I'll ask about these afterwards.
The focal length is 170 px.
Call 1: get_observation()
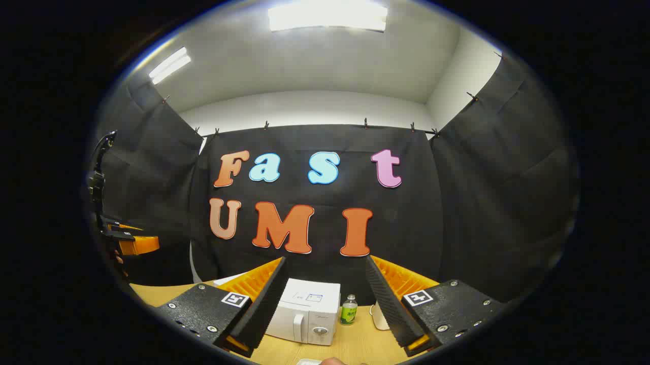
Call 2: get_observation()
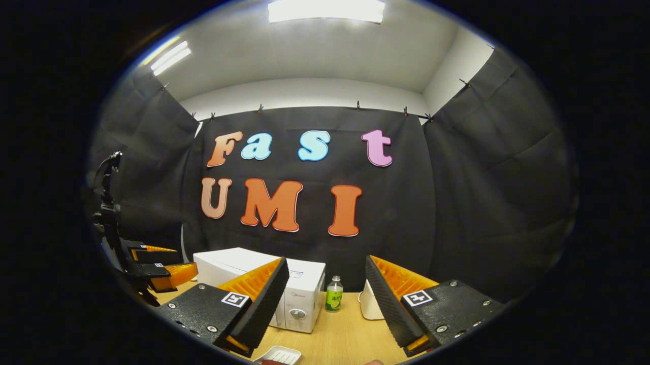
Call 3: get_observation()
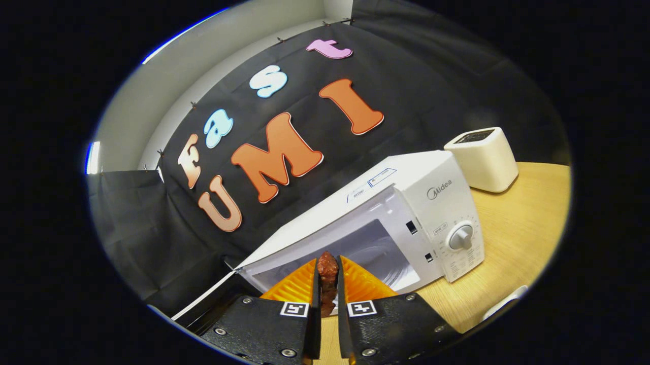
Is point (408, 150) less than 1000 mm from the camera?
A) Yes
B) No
A
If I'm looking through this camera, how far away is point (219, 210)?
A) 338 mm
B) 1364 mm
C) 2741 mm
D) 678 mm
D
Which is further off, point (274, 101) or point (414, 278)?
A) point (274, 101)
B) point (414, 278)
A
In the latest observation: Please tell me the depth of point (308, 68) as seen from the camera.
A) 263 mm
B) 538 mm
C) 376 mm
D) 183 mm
B
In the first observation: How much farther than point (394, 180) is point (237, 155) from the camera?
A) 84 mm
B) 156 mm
B
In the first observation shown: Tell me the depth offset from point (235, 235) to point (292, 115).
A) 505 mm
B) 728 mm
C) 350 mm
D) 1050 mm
D
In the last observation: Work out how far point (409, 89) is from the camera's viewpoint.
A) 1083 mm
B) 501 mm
B
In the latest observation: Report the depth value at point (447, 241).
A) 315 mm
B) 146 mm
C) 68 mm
B
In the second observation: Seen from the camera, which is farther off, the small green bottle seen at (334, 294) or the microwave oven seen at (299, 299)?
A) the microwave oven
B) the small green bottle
B
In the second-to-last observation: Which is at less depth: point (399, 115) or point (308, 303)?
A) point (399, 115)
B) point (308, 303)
B
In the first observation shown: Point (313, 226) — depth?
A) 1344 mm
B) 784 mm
B
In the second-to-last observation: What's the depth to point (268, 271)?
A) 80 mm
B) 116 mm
B
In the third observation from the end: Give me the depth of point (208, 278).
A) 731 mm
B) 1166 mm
A
